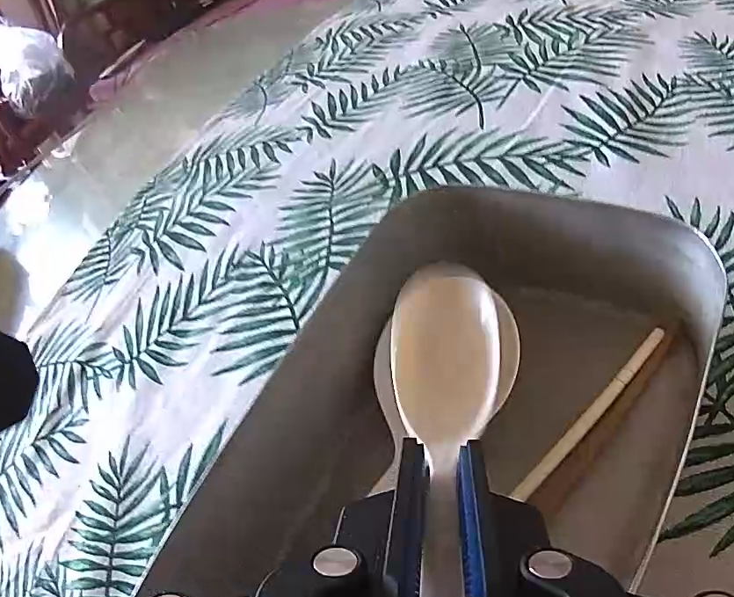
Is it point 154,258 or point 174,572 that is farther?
point 154,258

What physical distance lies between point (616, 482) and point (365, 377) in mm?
97

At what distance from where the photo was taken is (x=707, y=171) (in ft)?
0.740

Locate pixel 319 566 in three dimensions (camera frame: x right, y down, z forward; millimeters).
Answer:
(-8, 41, 77)

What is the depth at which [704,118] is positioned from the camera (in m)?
0.251

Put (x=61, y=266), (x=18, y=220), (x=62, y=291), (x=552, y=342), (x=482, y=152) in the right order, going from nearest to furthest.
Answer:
(x=552, y=342) < (x=482, y=152) < (x=62, y=291) < (x=61, y=266) < (x=18, y=220)

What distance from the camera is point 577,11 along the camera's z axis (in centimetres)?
38.8

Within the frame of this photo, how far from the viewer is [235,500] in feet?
0.518

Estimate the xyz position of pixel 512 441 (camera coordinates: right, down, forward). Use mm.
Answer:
(49, 49, 176)

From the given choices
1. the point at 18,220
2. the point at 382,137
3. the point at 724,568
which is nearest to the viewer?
the point at 724,568

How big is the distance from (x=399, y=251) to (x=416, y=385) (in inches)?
2.37

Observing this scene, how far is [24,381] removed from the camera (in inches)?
3.32

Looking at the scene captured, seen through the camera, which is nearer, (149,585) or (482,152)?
(149,585)

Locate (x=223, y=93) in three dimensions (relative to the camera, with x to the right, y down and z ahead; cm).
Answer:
(-15.0, -20.8, 51.3)

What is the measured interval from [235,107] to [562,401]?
16.22 inches

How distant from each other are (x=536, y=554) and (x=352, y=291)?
123mm

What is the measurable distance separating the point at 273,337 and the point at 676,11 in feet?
1.296

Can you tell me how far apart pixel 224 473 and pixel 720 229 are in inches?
8.67

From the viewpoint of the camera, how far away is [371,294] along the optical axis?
19.4cm

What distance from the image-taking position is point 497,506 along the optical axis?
9.4 centimetres

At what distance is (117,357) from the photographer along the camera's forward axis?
0.965ft

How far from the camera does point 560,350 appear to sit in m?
0.191

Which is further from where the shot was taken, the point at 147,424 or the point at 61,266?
the point at 61,266
